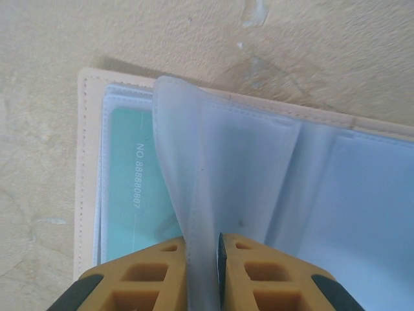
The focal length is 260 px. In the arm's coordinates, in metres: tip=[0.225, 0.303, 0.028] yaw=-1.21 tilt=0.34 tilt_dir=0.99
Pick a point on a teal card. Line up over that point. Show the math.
Teal card: at (132, 195)
Where the gripper would land: (207, 246)
Gap right in the picture ~ -0.032 m
Gap up in the picture ~ 0.015 m
Picture right, in the arm's axes = (cos(yaw), sin(yaw)) = (cos(-1.21), sin(-1.21)) = (0.353, -0.936)
Picture up, in the arm's axes = (-sin(yaw), cos(yaw)) = (0.936, 0.353)
Move = gap right * picture right + gap up * picture up = -0.032 * (0.353, -0.936) + 0.015 * (0.936, 0.353) = (0.003, 0.035) m
Target = tip + move = (0.225, 0.303) + (0.003, 0.035) = (0.228, 0.338) m
Distance to move = sqrt(0.003**2 + 0.035**2) = 0.035 m
Lined up before moving (within 0.02 m)? 0.035 >= 0.02, so no
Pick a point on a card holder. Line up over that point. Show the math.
Card holder: at (336, 195)
Where the gripper would land: (207, 246)
Gap right in the picture ~ 0.044 m
Gap up in the picture ~ 0.021 m
Picture right, in the arm's axes = (cos(yaw), sin(yaw)) = (cos(-1.21), sin(-1.21)) = (0.353, -0.936)
Picture up, in the arm's axes = (-sin(yaw), cos(yaw)) = (0.936, 0.353)
Move = gap right * picture right + gap up * picture up = 0.044 * (0.353, -0.936) + 0.021 * (0.936, 0.353) = (0.035, -0.034) m
Target = tip + move = (0.225, 0.303) + (0.035, -0.034) = (0.260, 0.269) m
Distance to move = sqrt(0.035**2 + (-0.034)**2) = 0.049 m
Lined up before moving (within 0.02 m)? 0.049 >= 0.02, so no
